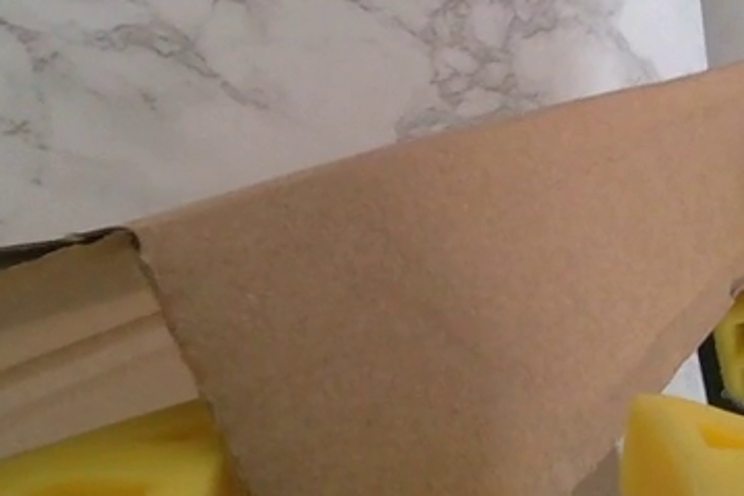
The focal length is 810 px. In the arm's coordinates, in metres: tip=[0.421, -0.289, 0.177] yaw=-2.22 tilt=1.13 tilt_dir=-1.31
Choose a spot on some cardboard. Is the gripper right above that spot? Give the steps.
Cardboard: pixel (419, 328)
Spot straight below the gripper: (455, 432)
Offset right in the picture ≈ -0.008 m
Offset up in the picture ≈ 0.011 m
Picture right, in the arm's axes = (cos(yaw), sin(yaw)) = (cos(-2.22), sin(-2.22)) = (-0.605, -0.797)
Picture up, in the arm's axes = (-sin(yaw), cos(yaw)) = (0.797, -0.605)
Move = offset right × picture right + offset up × picture up = -0.008 × (-0.605, -0.797) + 0.011 × (0.797, -0.605) = (0.014, 0.000) m
Target = tip + move = (0.421, -0.289) + (0.014, 0.000) = (0.435, -0.289) m
Length of the move = √(0.014² + 0.000²) = 0.014 m
Lined up (within 0.02 m)? 0.014 < 0.02, so yes
